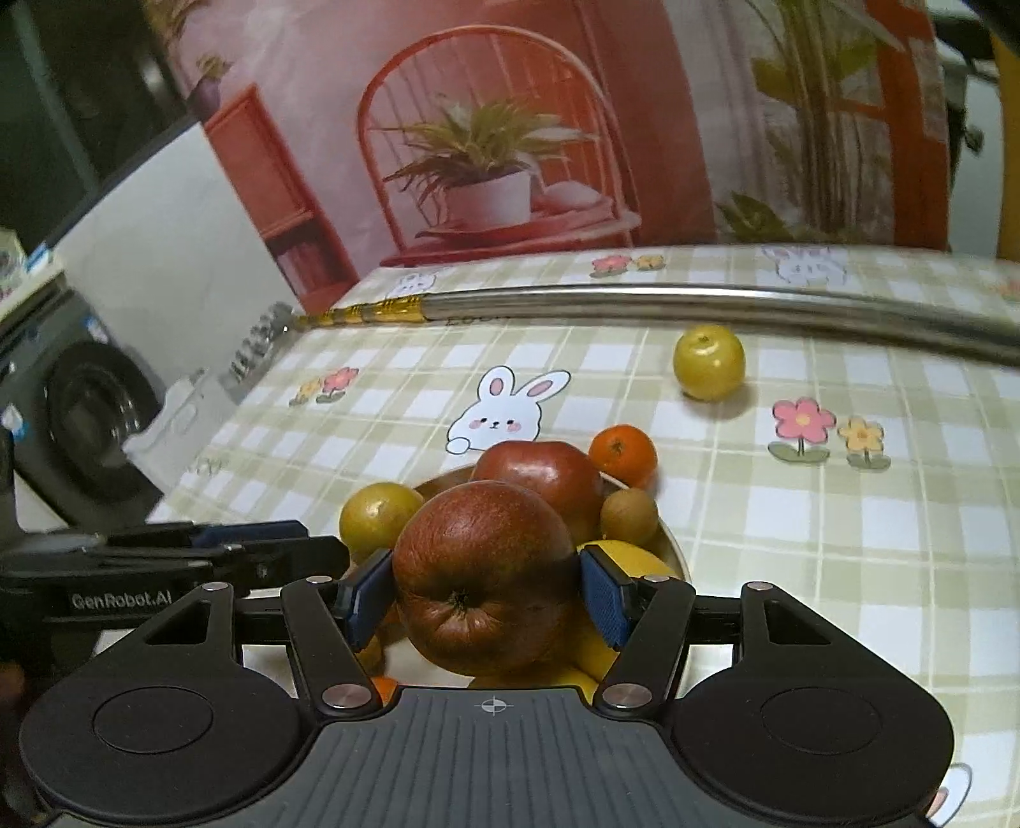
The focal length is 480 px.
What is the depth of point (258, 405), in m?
0.519
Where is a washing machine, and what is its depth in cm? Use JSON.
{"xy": [83, 414], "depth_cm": 107.9}
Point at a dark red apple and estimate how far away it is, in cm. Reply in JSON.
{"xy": [486, 574], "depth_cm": 12.0}
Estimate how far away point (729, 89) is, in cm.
43.2
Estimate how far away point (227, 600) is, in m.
0.079
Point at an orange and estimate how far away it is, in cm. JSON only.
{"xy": [623, 454], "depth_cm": 25.0}
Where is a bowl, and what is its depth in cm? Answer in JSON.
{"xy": [676, 551], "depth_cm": 19.5}
